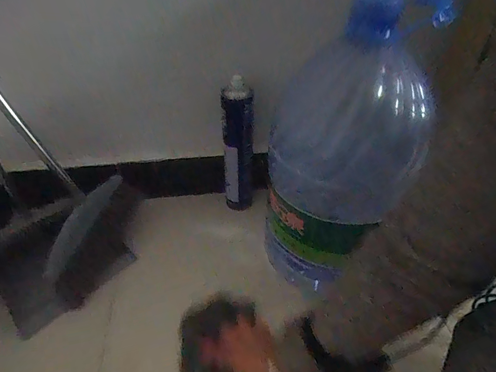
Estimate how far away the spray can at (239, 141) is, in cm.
72.4
